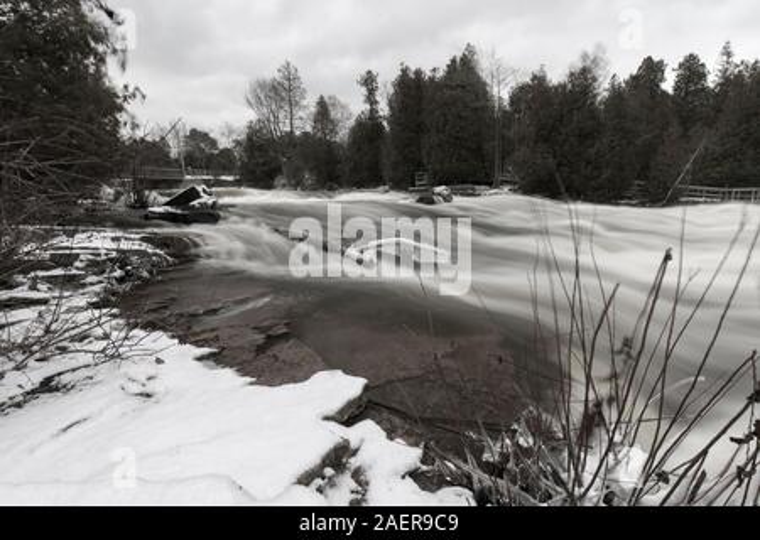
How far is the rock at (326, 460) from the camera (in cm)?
217.6
